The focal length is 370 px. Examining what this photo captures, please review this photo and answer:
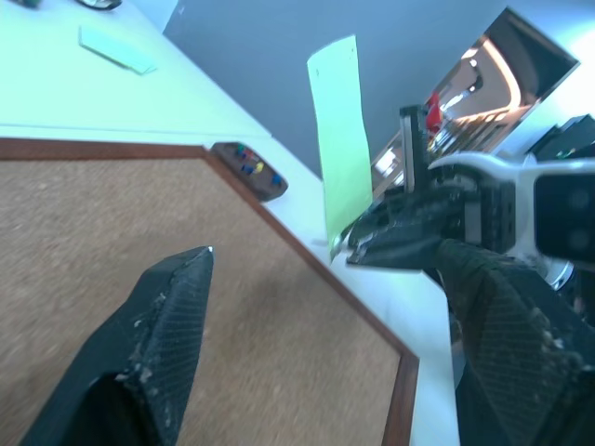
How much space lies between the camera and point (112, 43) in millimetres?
487

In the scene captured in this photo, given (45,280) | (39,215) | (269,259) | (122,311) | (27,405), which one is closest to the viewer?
(122,311)

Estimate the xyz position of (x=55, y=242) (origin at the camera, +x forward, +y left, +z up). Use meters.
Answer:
(0.176, 0.118, -0.008)

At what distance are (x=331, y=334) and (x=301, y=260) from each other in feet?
0.26

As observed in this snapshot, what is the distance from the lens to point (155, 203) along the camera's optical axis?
25.2 centimetres

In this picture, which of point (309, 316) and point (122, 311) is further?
point (309, 316)

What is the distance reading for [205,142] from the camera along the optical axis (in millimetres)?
447

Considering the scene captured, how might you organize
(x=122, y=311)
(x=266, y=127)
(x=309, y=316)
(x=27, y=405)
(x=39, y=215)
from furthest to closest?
(x=266, y=127)
(x=309, y=316)
(x=39, y=215)
(x=27, y=405)
(x=122, y=311)

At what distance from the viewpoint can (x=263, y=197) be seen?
0.41m

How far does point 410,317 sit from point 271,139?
387 mm

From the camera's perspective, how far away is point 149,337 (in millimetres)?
60

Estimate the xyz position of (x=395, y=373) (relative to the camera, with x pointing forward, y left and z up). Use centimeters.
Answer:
(29.4, -7.8, -11.9)

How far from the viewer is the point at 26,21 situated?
37.4 centimetres

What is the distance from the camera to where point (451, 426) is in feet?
1.00

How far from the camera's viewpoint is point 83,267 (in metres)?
0.18

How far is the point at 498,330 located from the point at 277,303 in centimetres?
19.6

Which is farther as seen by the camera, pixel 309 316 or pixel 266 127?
pixel 266 127

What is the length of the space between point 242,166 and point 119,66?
0.672 ft

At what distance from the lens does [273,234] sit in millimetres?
332

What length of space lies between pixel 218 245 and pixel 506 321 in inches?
8.52

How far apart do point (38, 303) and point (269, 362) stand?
0.12 m

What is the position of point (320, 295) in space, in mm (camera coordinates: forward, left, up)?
(306, -18, -57)

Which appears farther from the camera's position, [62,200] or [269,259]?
[269,259]
